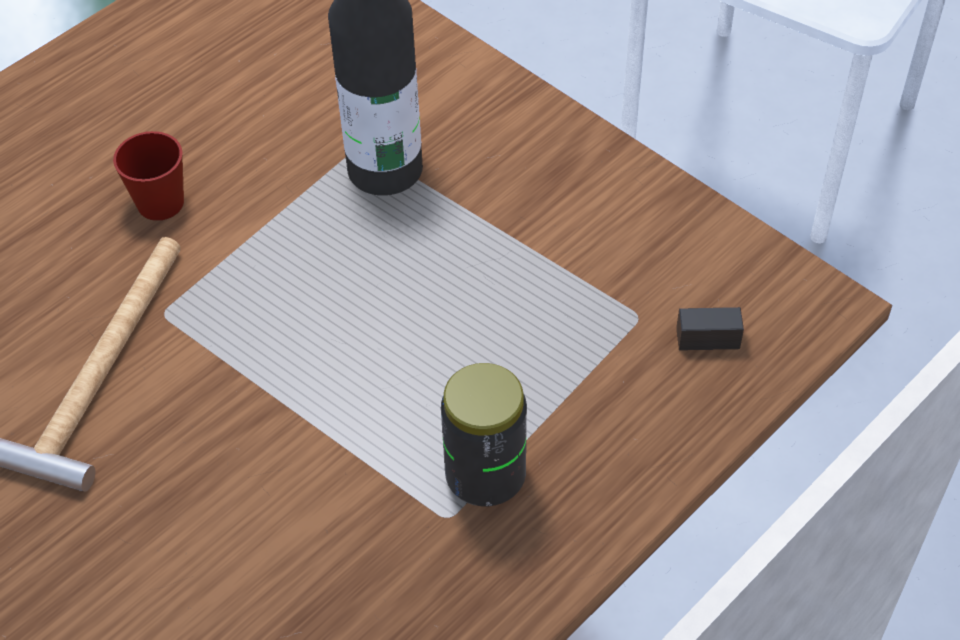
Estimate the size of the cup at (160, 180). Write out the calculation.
True size ≈ 9.8 cm
Edge pixels: (135, 134), (178, 212)
Size in pixels = √((178 - 135)² + (212 - 134)²) = 89 px
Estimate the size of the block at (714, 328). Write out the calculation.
True size ≈ 6.9 cm
Edge pixels: (676, 328), (743, 328)
Size in pixels = 743 - 676 = 67 px
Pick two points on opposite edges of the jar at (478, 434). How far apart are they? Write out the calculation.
True size ≈ 7.7 cm
Edge pixels: (442, 434), (525, 434)
Size in pixels = 525 - 442 = 83 px
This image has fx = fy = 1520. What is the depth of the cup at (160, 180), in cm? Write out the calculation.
Depth = focal length × true size / size in pixels = 1520 × 9.8 / 89 = 167.4 cm
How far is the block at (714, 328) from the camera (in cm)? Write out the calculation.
Depth = focal length × true size / size in pixels = 1520 × 6.9 / 67 = 156.5 cm
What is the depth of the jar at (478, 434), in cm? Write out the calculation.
Depth = focal length × true size / size in pixels = 1520 × 7.7 / 83 = 141.0 cm
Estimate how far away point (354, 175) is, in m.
1.74
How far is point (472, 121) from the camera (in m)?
1.81
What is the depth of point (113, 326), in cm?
160.2
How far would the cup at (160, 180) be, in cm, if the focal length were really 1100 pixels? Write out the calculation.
Depth = focal length × true size / size in pixels = 1100 × 9.8 / 89 = 121.1 cm
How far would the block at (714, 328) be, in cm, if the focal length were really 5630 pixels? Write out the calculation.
Depth = focal length × true size / size in pixels = 5630 × 6.9 / 67 = 579.8 cm
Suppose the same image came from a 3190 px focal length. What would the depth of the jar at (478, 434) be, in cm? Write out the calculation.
Depth = focal length × true size / size in pixels = 3190 × 7.7 / 83 = 295.9 cm
